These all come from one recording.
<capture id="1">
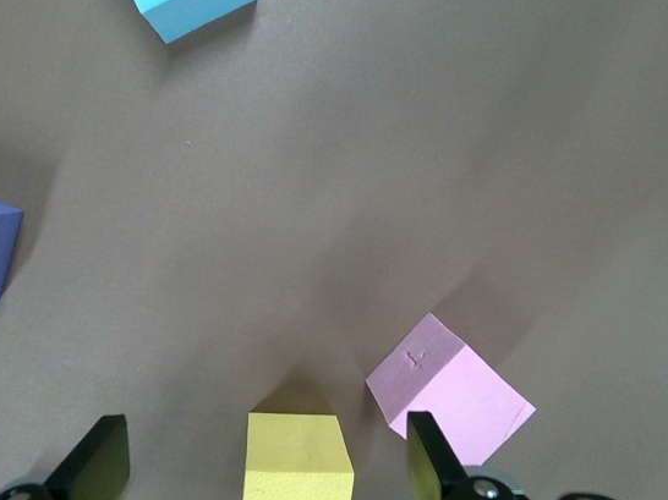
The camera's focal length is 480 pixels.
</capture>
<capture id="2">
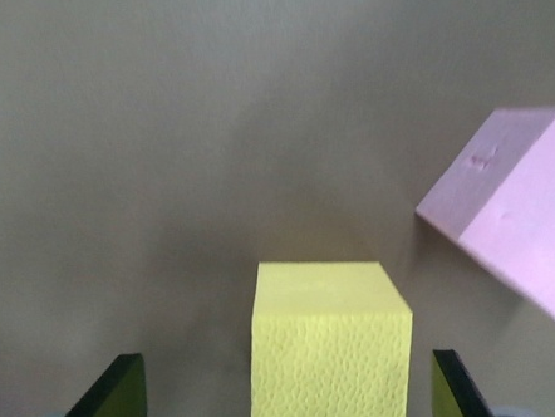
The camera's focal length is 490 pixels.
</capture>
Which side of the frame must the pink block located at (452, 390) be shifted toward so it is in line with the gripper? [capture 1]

left

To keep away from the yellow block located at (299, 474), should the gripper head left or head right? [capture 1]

left

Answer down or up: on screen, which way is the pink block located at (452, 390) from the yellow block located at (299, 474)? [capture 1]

up

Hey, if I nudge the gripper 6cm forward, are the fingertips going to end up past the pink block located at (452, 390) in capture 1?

No.

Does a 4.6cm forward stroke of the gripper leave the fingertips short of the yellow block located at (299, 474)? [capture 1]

Yes.

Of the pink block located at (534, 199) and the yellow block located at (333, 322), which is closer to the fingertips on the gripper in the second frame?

yellow block

